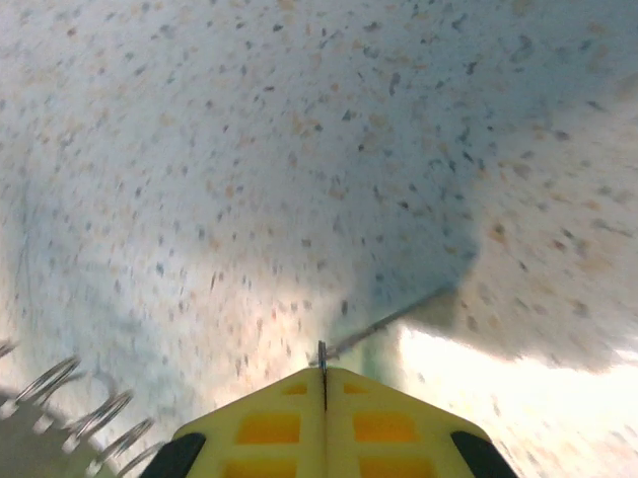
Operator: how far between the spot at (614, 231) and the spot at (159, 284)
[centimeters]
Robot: Approximately 14.0 cm.
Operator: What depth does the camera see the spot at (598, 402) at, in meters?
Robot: Approximately 0.093 m.
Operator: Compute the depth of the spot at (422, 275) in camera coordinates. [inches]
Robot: Approximately 4.1 in.
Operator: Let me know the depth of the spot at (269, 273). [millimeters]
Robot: Approximately 125 mm.
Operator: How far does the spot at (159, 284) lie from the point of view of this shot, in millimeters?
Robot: Approximately 149 mm.
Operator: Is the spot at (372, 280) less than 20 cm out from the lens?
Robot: Yes.
